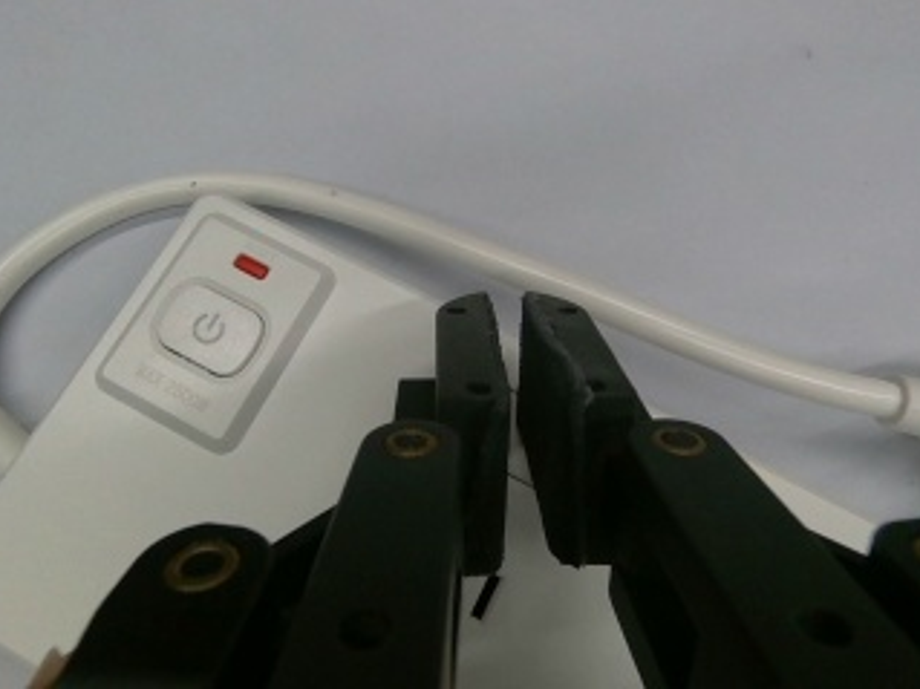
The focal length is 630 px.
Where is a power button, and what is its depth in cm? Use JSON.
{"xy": [211, 330], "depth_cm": 11.1}
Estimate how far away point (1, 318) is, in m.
0.137
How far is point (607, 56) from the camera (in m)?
0.161
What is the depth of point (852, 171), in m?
0.154
